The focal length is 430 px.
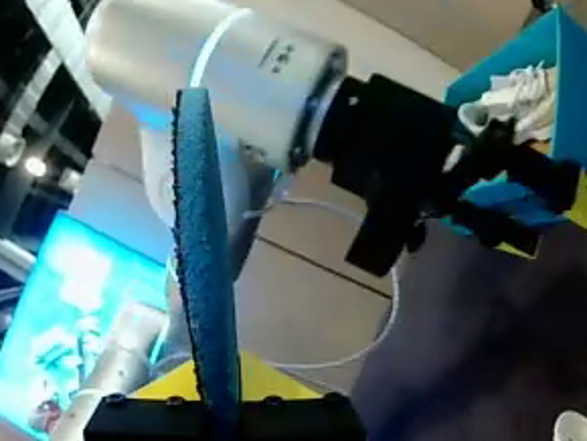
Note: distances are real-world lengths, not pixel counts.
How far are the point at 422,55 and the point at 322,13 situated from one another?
2.007ft

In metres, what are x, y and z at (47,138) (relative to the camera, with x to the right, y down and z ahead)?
(-4.089, -1.365, 6.206)

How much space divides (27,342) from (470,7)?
284.1 cm

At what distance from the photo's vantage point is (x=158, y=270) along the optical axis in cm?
167.1

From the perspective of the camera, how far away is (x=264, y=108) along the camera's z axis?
0.25m

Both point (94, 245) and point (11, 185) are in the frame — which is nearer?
point (94, 245)

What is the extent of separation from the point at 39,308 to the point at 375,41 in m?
2.07

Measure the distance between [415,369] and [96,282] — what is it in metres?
1.34

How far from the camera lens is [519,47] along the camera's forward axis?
650 mm

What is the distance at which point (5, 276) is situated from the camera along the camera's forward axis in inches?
246.49

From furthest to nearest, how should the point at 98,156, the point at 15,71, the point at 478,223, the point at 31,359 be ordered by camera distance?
1. the point at 15,71
2. the point at 98,156
3. the point at 31,359
4. the point at 478,223

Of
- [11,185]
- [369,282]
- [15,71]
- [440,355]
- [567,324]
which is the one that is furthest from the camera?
[11,185]

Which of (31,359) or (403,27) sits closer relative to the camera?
(31,359)

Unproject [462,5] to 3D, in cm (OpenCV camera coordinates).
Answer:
(100.5, -118.7, 207.2)

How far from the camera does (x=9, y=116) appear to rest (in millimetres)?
5620

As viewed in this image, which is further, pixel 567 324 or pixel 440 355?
pixel 440 355

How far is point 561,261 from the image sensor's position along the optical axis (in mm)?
549

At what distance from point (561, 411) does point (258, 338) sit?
1706 mm

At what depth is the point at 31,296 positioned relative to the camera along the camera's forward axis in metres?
1.54

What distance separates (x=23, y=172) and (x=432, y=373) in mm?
7199

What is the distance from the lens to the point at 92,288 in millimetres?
1606

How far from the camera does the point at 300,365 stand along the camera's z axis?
2060mm

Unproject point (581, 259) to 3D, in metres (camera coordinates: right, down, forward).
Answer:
(0.418, 0.061, 0.510)
